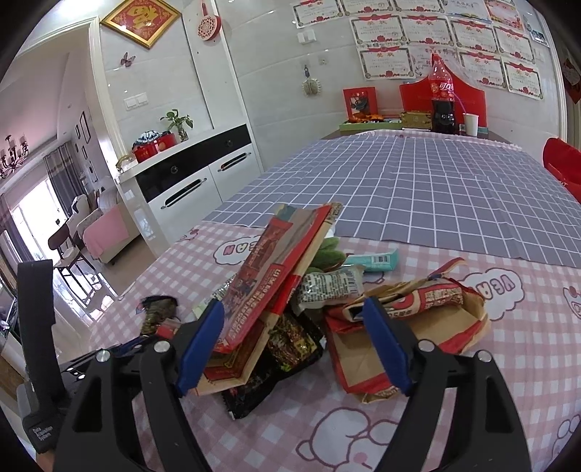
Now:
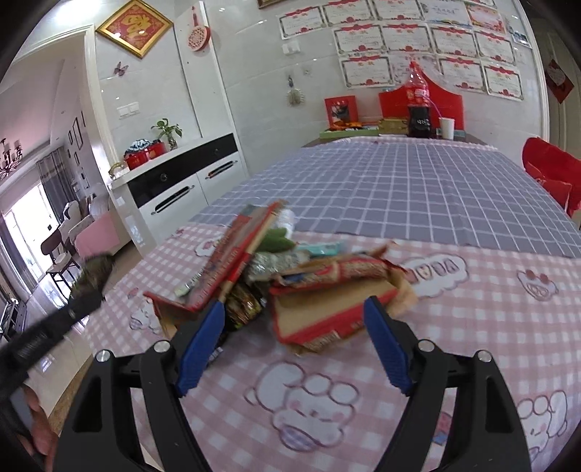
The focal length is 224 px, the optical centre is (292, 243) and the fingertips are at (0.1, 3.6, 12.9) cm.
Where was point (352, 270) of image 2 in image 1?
[434, 300]
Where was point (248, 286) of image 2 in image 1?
[296, 316]
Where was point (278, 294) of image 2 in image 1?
[341, 331]
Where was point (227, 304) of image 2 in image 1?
[270, 339]
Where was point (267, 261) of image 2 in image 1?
[319, 283]
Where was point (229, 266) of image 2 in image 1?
[271, 291]
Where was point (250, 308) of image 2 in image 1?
[302, 347]
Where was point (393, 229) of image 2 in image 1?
[445, 238]
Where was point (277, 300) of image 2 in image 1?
[337, 337]
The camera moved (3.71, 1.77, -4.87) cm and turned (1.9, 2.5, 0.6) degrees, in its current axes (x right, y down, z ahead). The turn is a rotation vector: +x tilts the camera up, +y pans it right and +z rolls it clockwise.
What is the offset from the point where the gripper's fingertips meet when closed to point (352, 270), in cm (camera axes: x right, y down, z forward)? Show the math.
In image 1: (434, 300)
Lens distortion: too large to triangulate
Depth: about 17.1 cm
Right of the camera: about 4.7 cm
Down from the camera: about 2.2 cm
Offset = (right, down, depth) - fingertips = (4.7, 2.2, 17.1) - (0.1, 3.6, 12.9) = (4.6, -1.4, 4.2) cm
Would closing now pinch that exact spot? no
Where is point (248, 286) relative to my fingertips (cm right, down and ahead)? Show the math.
In image 1: (296, 316)
Lens distortion: small
Without the rotation = (296, 316) rotated by (-1.9, -2.5, -0.6) degrees = (287, 324)
Disparity in x = 287 - 248 = 39 px
Pixels from centre = 287 - 292 = -5 px
Depth = (focal length * move right - pixels from centre * move ahead) / disparity = (224 * 3.71 - (-5) * (-4.87)) / 39 = (831.04 - 24.35) / 39 = 806.69 / 39 = 20.7 cm
Right of the camera = (x - centre x) * depth / focal length = (248 - 292) * 20.7 / 224 = -4.1 cm
Down from the camera = (y - centre y) * depth / focal length = (286 - 243) * 20.7 / 224 = 4.0 cm
Offset = (right, down, depth) - fingertips = (-4.1, 4.0, 20.7) - (0.1, 3.6, 12.9) = (-4.2, 0.4, 7.8) cm
Would closing now pinch that exact spot? no
